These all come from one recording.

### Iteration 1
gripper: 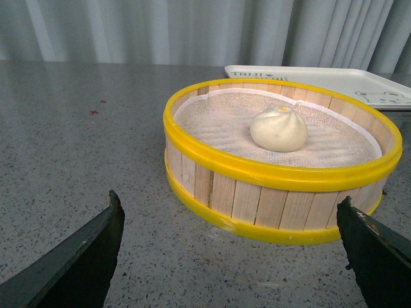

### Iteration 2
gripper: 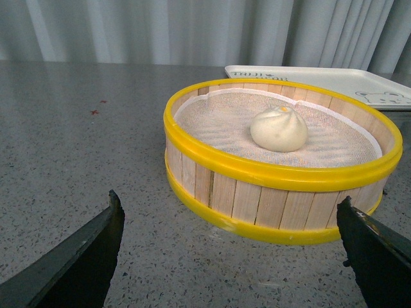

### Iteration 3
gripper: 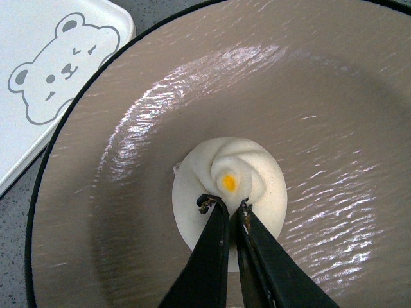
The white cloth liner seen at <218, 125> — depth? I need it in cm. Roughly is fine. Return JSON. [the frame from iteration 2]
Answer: {"value_cm": 30}
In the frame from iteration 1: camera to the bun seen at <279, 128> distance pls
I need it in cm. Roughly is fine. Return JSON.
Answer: {"value_cm": 25}
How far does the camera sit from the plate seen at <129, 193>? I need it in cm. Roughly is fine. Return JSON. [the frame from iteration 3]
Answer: {"value_cm": 15}
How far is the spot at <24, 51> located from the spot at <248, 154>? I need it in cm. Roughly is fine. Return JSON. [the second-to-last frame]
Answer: {"value_cm": 74}
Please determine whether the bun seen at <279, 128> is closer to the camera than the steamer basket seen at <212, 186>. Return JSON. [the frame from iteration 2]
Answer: {"value": false}
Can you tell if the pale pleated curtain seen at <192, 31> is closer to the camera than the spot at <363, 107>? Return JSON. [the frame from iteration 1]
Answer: {"value": false}
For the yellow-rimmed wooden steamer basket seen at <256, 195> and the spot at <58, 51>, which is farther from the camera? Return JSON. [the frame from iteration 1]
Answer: {"value": "spot at <58, 51>"}
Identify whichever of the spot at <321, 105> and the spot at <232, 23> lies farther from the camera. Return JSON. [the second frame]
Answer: {"value": "spot at <232, 23>"}
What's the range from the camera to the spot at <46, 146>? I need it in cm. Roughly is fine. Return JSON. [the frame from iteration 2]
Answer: {"value_cm": 31}
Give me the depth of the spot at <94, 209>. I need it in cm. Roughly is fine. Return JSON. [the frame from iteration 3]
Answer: {"value_cm": 14}
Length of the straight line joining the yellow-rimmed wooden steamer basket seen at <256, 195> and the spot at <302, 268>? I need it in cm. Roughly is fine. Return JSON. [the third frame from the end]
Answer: {"value_cm": 6}
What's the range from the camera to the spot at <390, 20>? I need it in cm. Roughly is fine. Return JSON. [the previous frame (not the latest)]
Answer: {"value_cm": 68}
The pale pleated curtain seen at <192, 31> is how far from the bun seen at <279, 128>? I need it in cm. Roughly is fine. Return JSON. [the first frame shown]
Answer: {"value_cm": 54}
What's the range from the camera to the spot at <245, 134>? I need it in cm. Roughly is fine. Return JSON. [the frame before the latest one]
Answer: {"value_cm": 29}
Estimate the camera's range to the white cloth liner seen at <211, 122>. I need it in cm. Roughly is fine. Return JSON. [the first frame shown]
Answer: {"value_cm": 31}
